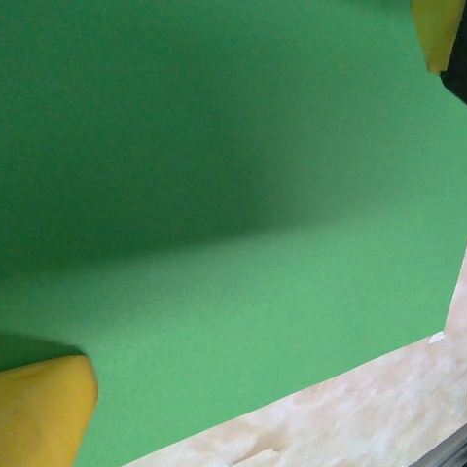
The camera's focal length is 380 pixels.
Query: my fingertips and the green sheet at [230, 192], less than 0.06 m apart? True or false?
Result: true
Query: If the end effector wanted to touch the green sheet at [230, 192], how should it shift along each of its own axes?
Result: left: 0.014 m; up: 0.038 m; forward: 0.026 m
